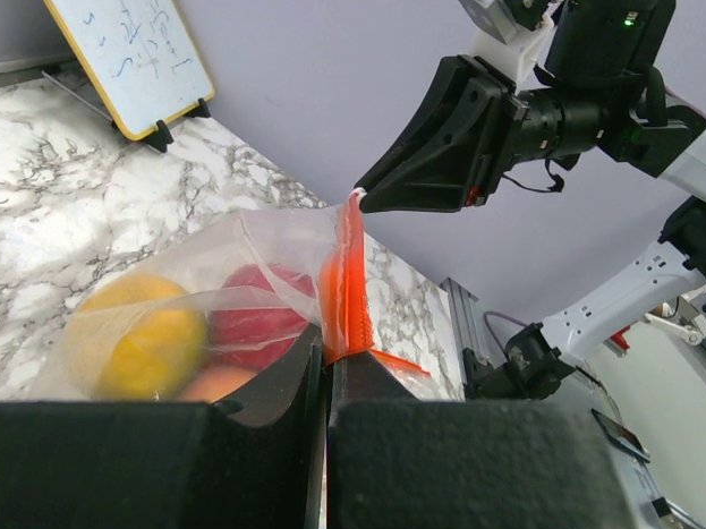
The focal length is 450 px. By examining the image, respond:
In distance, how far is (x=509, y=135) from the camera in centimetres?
30.5

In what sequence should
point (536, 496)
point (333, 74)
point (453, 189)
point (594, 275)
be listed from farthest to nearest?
point (594, 275), point (333, 74), point (453, 189), point (536, 496)

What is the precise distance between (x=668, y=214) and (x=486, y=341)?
0.415 m

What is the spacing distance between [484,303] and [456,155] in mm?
704

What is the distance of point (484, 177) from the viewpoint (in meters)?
0.336

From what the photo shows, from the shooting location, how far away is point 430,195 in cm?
34.4

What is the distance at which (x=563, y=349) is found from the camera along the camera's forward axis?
59.4cm

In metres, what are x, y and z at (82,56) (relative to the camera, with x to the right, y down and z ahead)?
(-0.290, -0.223, 0.472)

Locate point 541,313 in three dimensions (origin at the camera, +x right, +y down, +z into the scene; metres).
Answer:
(0.415, 0.108, 0.975)

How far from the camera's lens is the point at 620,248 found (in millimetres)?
873

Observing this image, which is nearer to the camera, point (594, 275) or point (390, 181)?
point (390, 181)

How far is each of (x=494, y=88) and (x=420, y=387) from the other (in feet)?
1.361

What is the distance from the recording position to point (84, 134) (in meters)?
0.513

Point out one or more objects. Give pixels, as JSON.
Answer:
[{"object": "orange zipper", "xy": [347, 274]}]

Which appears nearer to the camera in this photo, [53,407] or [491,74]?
[53,407]

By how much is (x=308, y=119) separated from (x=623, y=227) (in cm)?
63.1

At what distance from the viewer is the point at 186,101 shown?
0.661 metres

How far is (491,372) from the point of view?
69.5cm
